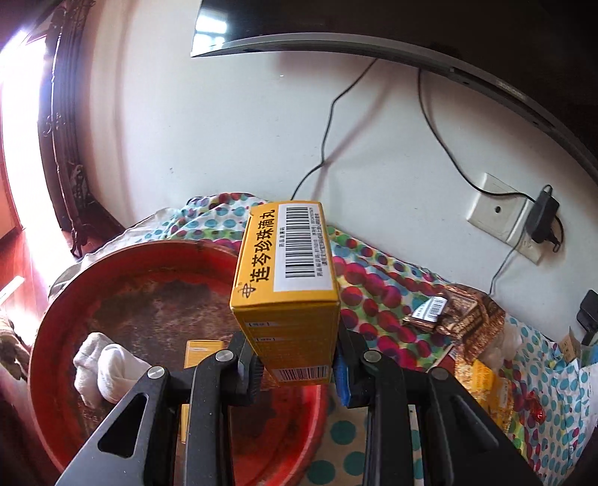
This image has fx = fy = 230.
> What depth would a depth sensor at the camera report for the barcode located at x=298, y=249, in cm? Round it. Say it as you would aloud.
Seven centimetres
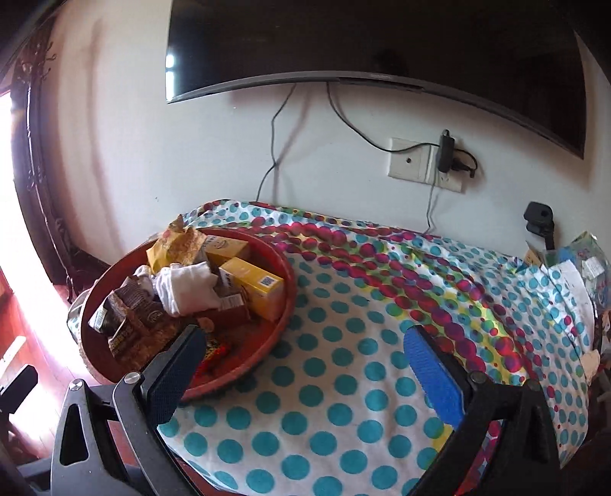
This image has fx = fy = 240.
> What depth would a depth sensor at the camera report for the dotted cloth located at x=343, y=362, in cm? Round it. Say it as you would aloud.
Twenty-four centimetres
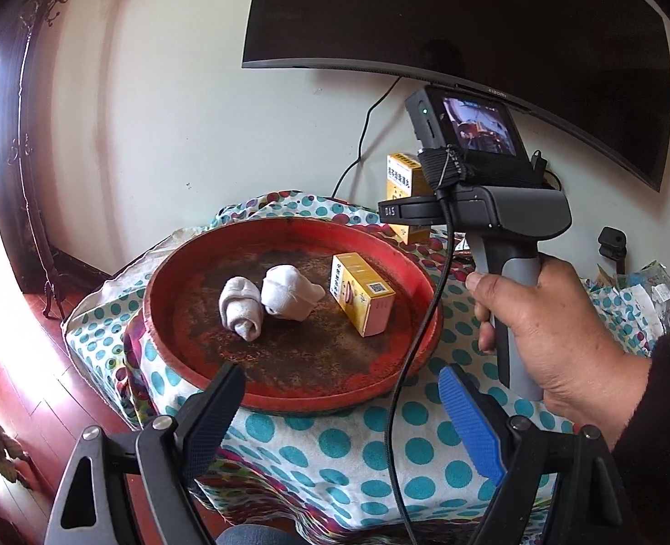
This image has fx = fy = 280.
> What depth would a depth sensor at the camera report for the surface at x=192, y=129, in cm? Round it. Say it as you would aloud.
Sixty-three centimetres
